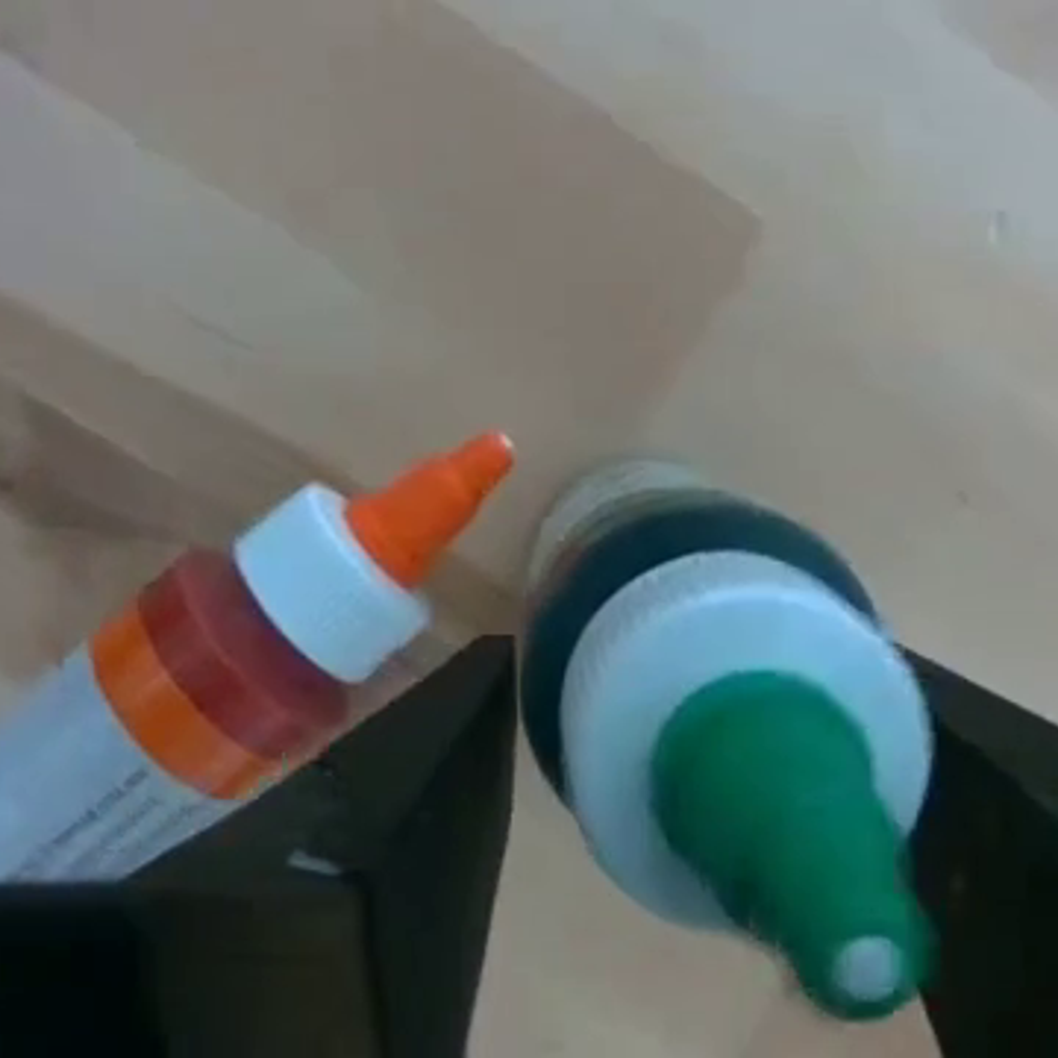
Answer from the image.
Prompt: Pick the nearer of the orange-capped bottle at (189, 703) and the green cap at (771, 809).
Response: The green cap sits closer.

